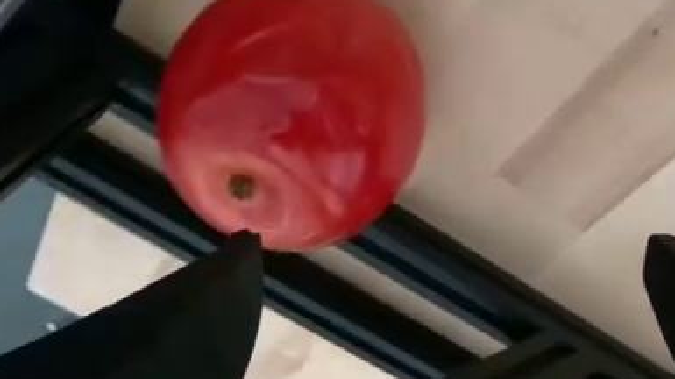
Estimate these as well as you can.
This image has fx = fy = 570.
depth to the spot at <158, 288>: 0.084 m
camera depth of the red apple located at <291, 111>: 0.152 m
